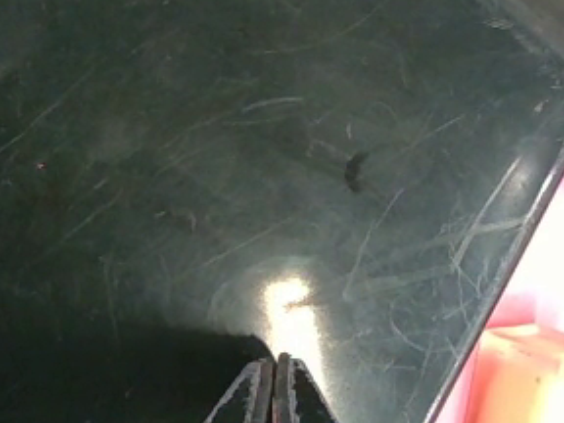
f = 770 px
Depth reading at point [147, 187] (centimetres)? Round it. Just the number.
15

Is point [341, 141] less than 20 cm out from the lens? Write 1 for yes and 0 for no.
1

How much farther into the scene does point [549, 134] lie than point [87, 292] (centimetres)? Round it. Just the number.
4

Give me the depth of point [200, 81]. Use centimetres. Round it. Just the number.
15

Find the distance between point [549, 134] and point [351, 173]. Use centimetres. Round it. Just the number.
5

